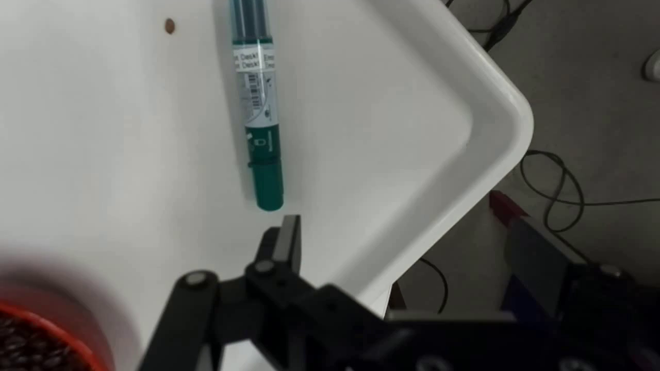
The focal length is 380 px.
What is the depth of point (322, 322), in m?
0.087
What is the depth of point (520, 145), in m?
0.229
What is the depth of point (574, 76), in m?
1.043
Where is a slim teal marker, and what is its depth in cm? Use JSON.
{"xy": [250, 30], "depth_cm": 19.8}
